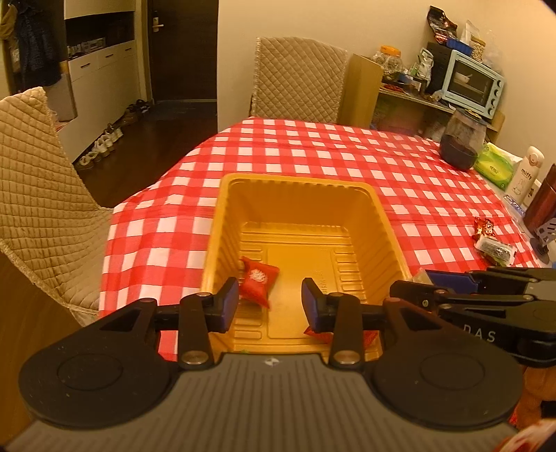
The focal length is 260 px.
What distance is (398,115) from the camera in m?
1.381

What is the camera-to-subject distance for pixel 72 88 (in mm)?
1366

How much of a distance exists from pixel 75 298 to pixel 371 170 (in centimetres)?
84.9

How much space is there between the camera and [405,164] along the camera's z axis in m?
0.552

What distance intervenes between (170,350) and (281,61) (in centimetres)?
118.1

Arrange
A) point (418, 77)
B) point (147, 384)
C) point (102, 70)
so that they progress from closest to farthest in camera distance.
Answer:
point (147, 384) → point (418, 77) → point (102, 70)

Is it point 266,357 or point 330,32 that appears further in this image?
point 330,32

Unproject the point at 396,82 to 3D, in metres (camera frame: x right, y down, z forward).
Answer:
(0.641, -0.700, 1.077)

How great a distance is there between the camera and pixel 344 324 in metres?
0.078

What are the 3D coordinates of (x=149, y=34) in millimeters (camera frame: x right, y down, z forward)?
(-1423, -2161, 2208)

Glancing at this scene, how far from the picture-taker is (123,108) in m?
2.255

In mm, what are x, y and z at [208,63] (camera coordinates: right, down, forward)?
(-706, -1766, 2505)

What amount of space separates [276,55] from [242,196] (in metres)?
0.970

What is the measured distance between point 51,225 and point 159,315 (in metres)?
0.795

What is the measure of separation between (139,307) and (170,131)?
247.3 centimetres

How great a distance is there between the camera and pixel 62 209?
2.078ft

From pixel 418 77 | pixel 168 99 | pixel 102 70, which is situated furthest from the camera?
pixel 168 99

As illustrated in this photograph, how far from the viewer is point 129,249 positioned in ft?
1.096

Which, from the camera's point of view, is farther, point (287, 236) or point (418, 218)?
point (418, 218)

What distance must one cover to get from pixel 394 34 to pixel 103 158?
7.643 ft

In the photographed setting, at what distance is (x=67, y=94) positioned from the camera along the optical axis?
135.3cm

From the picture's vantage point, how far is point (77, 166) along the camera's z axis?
164.8cm

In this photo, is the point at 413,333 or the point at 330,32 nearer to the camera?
the point at 413,333
